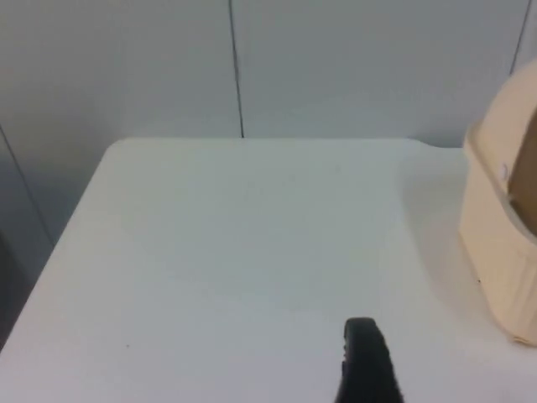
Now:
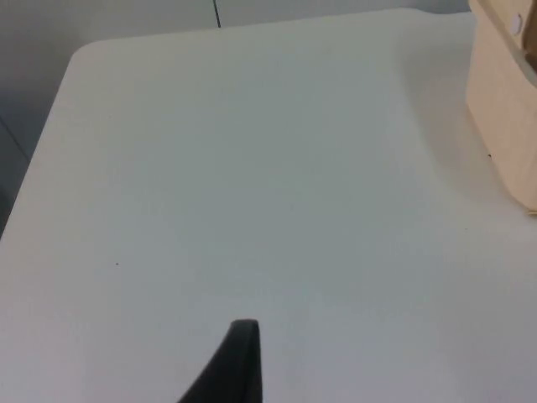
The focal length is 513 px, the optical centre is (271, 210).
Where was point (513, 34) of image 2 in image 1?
[500, 179]
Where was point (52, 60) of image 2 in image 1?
[89, 150]
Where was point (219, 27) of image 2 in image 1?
[242, 137]
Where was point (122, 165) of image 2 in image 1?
[142, 253]
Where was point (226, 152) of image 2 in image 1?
[239, 251]
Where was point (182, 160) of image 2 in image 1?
[197, 254]
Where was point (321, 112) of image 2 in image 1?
[328, 223]
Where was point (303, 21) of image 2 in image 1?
[318, 140]
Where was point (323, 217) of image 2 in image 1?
[322, 322]
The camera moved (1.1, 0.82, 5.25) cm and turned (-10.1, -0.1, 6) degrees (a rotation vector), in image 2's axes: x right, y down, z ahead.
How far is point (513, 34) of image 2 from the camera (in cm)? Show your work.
In image 1: (500, 179)
Lens distortion: small
With the camera's turn undone = (500, 179) rotated by (10.1, 0.1, -6) degrees = (499, 61)
Shift in y = 61 - 34 = 27 px
Pixels from centre = 61 - 210 = -149 px
Depth = (focal length × move down - pixels from centre × move ahead) / shift = (513 × 0.82 - (-149) × 5.25) / 27 = (420.66 - (-782.25)) / 27 = 1202.91 / 27 = 44.6 cm
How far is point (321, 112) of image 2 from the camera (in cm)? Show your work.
In image 1: (328, 223)
Lens distortion: small
With the camera's turn undone = (328, 223) rotated by (10.1, 0.1, -6) degrees = (326, 126)
Shift in y = 126 - 112 = 14 px
Pixels from centre = 126 - 210 = -84 px
Depth = (focal length × move down - pixels from centre × move ahead) / shift = (513 × 0.82 - (-84) × 5.25) / 14 = (420.66 - (-441)) / 14 = 861.66 / 14 = 61.5 cm
